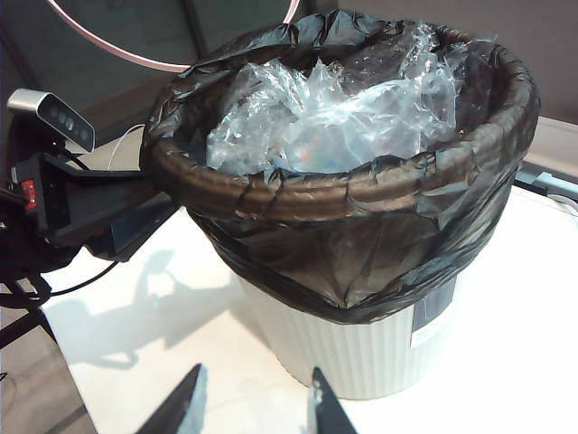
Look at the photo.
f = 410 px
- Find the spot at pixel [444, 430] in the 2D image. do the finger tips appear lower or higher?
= Higher
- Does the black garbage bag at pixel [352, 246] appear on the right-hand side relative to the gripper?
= Yes
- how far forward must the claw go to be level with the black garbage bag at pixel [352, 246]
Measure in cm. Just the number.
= 10.6
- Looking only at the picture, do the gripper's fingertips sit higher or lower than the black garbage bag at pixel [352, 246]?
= Lower
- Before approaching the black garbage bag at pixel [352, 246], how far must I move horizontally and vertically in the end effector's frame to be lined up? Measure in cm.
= 3.6 right, 3.9 down
